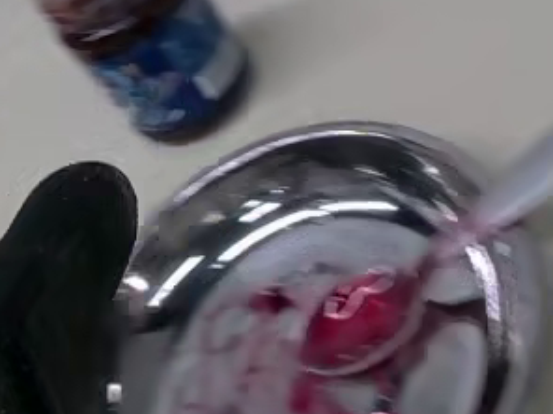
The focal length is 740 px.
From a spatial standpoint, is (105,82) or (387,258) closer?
(387,258)

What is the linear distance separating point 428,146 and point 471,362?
6.7 cm

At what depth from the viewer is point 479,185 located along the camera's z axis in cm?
20.1

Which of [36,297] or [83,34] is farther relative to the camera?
[83,34]

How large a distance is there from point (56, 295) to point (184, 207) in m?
0.174

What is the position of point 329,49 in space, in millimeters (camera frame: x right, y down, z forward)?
(22, -65, 298)

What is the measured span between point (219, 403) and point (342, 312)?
0.046 m

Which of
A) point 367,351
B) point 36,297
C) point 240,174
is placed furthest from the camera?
point 240,174

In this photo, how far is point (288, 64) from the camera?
305mm

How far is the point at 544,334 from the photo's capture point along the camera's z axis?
0.190 m

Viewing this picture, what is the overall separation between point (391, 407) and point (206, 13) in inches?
6.40

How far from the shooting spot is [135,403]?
22.3 cm

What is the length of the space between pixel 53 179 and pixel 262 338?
14.2 centimetres

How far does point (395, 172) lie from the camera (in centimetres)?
22.5

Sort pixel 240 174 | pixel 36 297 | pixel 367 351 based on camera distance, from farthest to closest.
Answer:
1. pixel 240 174
2. pixel 367 351
3. pixel 36 297

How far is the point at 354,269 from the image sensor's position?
226 mm

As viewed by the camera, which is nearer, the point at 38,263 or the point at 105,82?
the point at 38,263

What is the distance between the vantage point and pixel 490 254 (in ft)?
0.626

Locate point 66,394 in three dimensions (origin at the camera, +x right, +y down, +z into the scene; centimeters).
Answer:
(-2.2, 2.0, 8.0)

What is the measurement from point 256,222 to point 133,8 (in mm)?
88

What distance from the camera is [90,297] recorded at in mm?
88

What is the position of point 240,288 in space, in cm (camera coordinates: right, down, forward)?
(-1.2, 2.6, 24.3)

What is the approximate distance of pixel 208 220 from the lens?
0.252 meters
